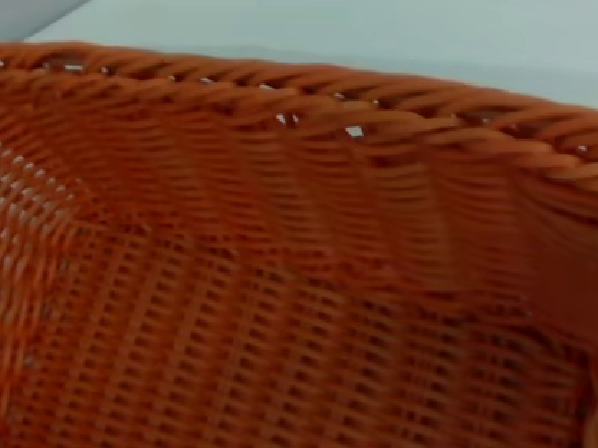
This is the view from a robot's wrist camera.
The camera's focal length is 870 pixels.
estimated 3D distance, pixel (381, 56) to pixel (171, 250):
0.11m.
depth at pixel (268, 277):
0.32m.
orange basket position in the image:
(278, 375)
